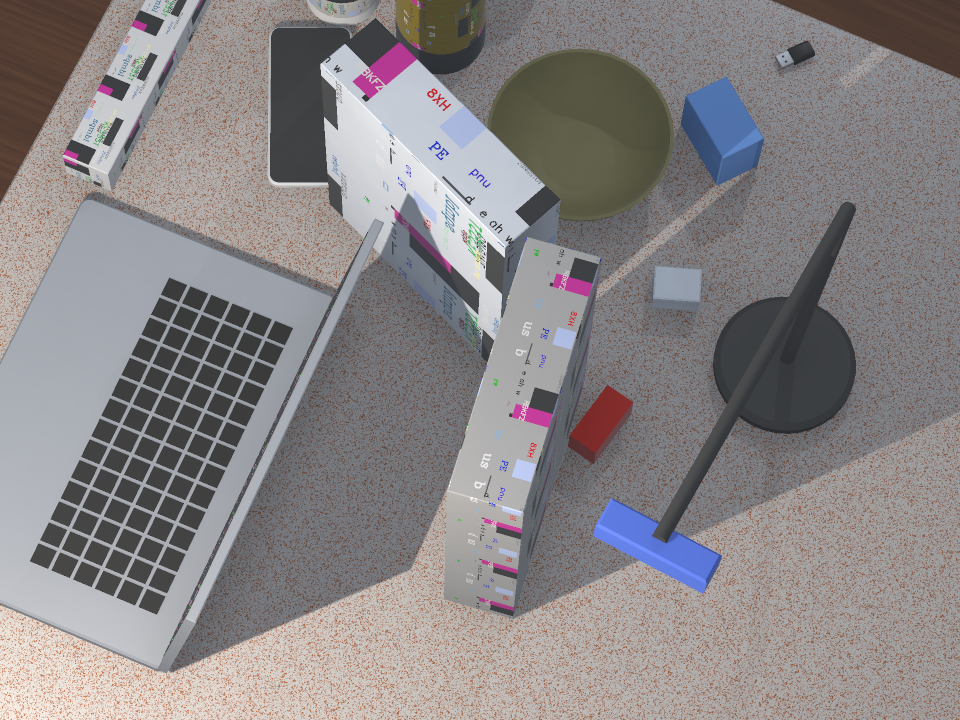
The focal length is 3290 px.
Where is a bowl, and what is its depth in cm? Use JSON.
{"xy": [586, 130], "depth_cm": 276.1}
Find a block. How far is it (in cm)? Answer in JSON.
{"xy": [600, 424], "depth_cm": 264.6}
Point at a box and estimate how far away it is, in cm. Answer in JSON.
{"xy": [519, 427], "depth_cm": 237.3}
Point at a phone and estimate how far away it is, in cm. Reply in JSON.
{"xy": [299, 104], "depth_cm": 275.9}
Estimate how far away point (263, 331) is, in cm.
268.5
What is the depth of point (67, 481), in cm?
264.0
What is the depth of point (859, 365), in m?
2.698
